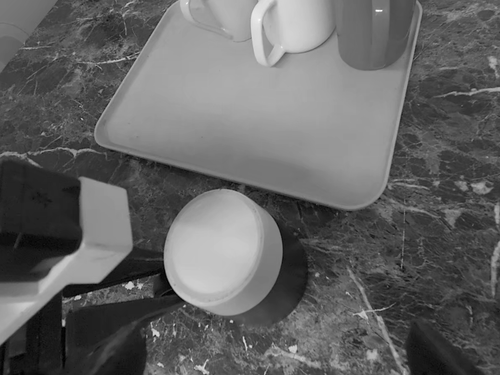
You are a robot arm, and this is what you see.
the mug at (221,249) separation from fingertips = 0.086 metres
